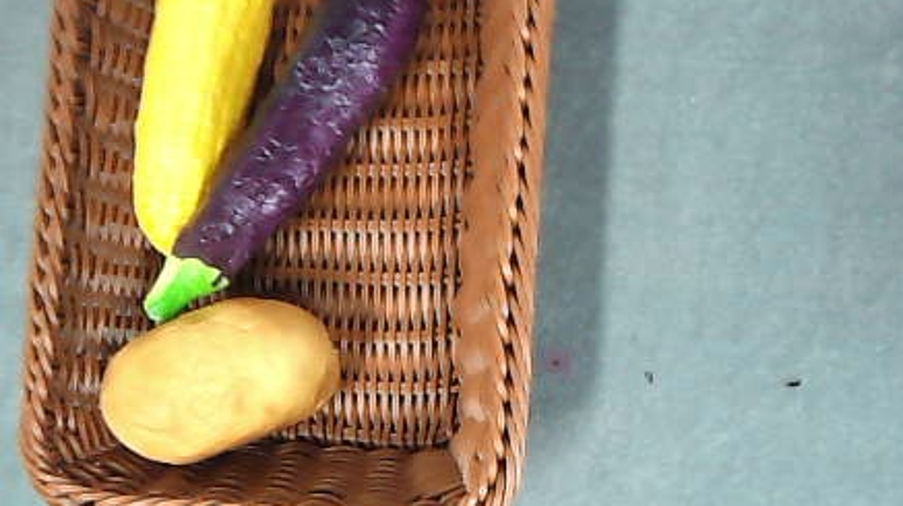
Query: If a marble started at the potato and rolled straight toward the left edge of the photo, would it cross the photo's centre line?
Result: no
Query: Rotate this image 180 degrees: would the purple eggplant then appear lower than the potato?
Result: yes
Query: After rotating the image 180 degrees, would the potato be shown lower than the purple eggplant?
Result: no
